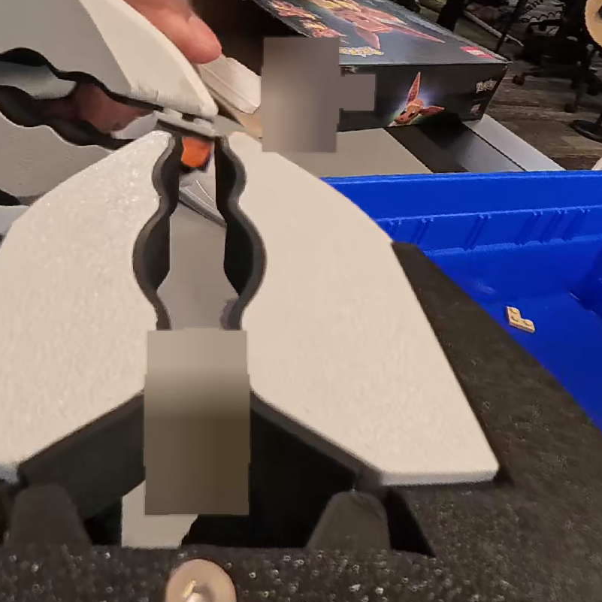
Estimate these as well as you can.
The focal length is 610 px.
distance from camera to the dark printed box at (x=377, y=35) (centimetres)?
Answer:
63.6 centimetres
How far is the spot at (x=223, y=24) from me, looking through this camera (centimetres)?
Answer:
64.0 centimetres
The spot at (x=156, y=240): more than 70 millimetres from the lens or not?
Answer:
yes
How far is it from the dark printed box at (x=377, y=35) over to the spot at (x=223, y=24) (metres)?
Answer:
0.172 metres
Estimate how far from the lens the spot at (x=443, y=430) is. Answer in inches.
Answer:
3.0 inches
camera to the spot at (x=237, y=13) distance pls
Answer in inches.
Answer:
24.3 inches
